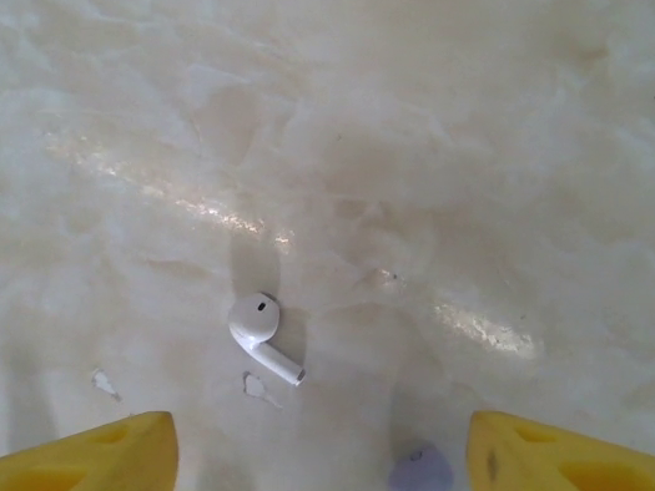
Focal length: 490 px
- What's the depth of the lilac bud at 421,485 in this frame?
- Its depth is about 151 mm.
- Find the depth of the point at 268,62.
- The depth is 160 mm.
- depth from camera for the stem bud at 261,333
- 154 mm from the camera.
